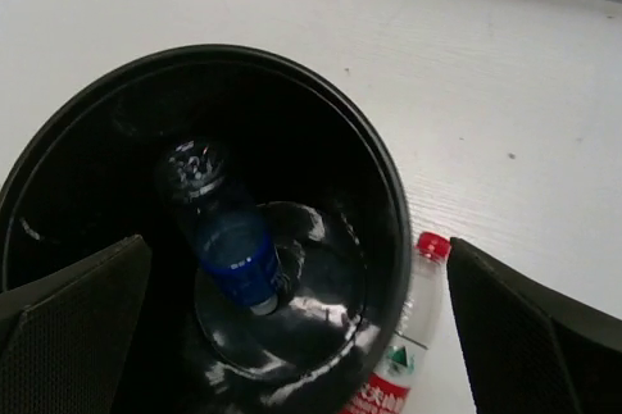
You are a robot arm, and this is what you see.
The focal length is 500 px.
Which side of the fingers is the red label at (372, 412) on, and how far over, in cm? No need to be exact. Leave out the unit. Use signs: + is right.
5

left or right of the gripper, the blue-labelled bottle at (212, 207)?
left

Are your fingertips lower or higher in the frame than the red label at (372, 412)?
higher

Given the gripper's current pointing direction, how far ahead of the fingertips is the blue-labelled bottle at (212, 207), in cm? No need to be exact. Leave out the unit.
15

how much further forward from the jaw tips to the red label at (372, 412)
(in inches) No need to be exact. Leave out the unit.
2

